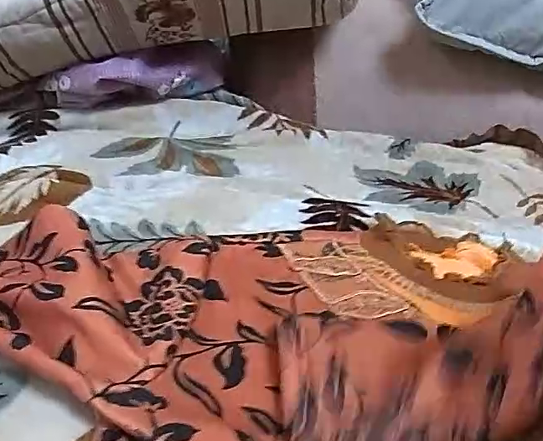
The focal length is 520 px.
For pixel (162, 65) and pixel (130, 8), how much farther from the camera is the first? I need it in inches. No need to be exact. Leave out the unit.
4
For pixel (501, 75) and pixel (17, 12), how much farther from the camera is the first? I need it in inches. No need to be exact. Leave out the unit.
7
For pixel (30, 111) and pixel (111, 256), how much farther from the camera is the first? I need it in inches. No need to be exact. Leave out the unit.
9
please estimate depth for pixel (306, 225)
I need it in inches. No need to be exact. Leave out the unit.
18
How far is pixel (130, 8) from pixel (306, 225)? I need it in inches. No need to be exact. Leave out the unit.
12
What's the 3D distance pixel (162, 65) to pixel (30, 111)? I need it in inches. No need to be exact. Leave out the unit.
7
